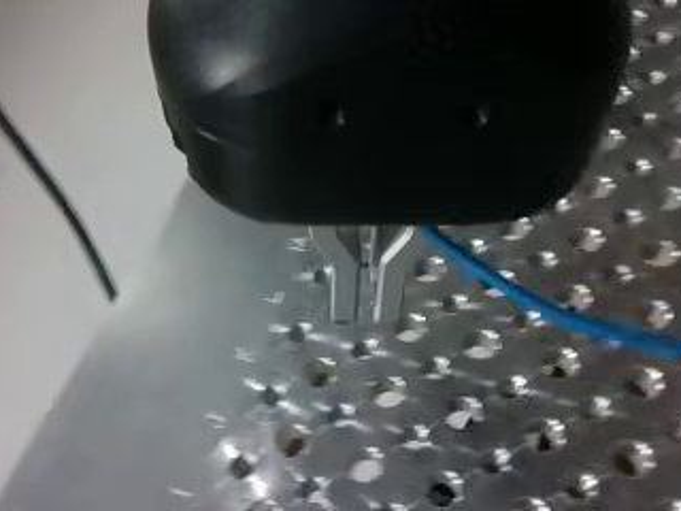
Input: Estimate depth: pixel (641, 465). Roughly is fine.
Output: 16 centimeters
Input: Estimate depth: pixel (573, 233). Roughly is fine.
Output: 19 centimeters
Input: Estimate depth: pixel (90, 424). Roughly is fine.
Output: 18 centimeters
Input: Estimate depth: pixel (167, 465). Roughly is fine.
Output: 17 centimeters
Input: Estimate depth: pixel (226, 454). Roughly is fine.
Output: 17 centimeters
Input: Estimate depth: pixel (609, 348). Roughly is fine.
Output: 17 centimeters
